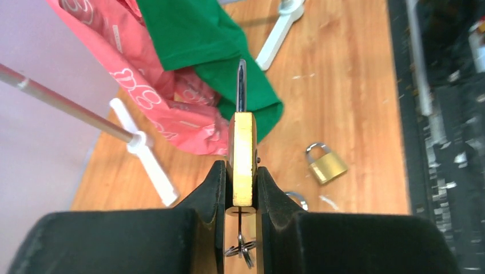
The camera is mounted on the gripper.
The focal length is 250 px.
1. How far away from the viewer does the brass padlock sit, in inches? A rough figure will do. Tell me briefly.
Maybe 16 inches.
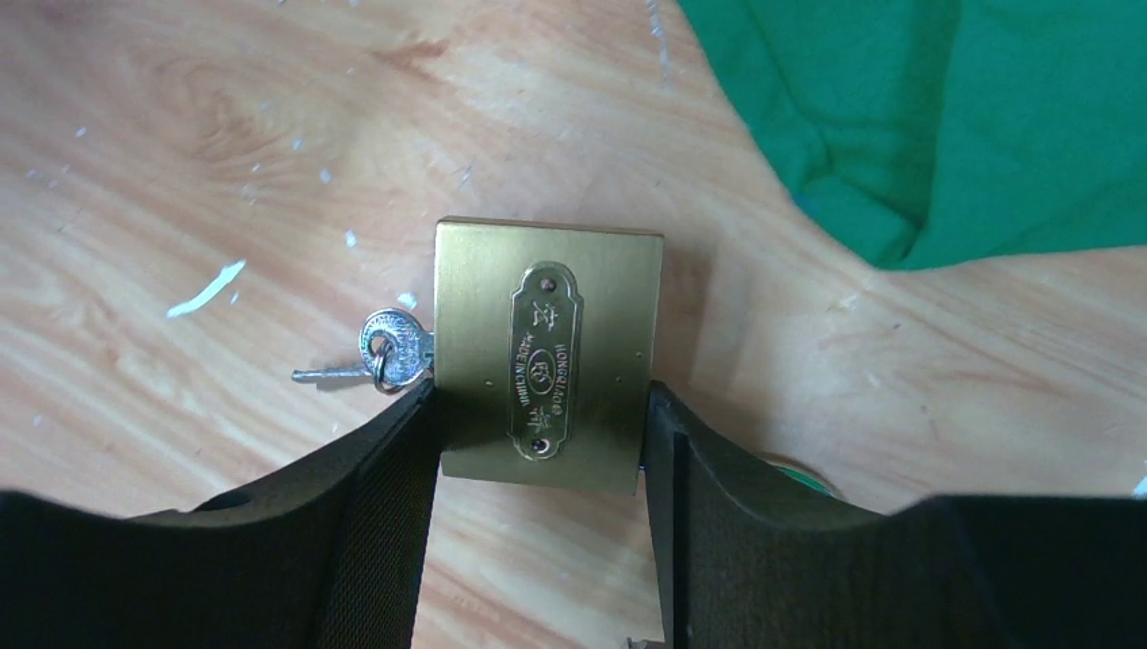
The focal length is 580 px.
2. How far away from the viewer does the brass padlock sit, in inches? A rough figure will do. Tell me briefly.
Maybe 5 inches.
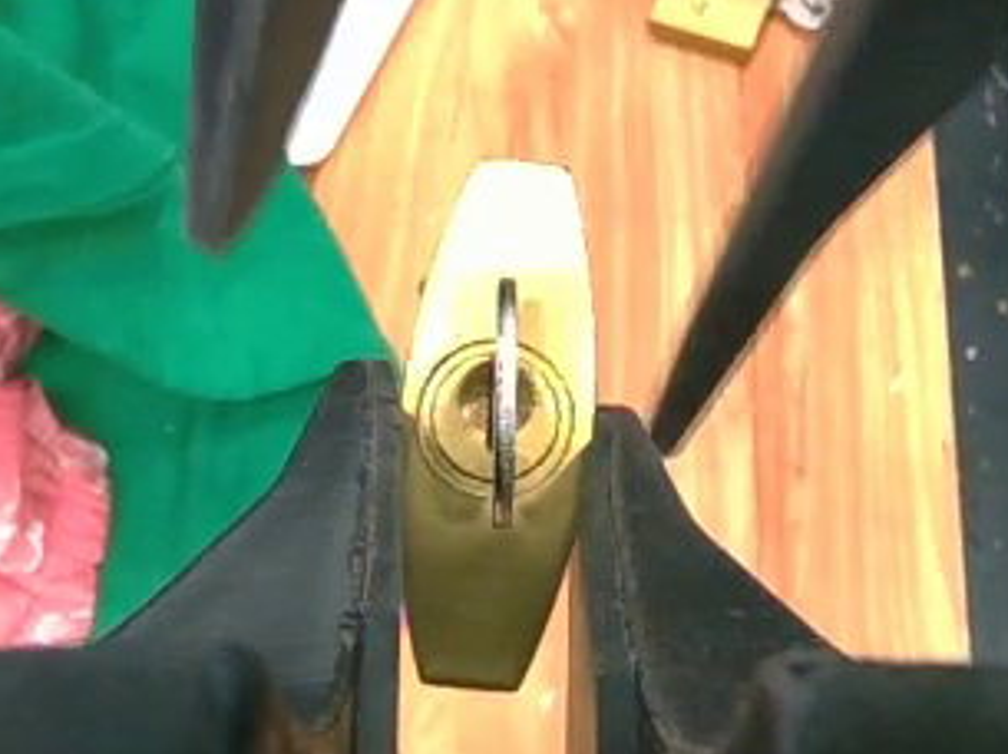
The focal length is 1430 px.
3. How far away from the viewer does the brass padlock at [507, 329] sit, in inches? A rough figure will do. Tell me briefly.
Maybe 5 inches.
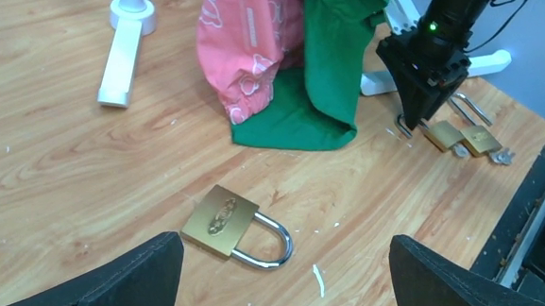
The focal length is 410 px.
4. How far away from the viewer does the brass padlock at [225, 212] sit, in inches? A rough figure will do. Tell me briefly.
Maybe 16 inches.
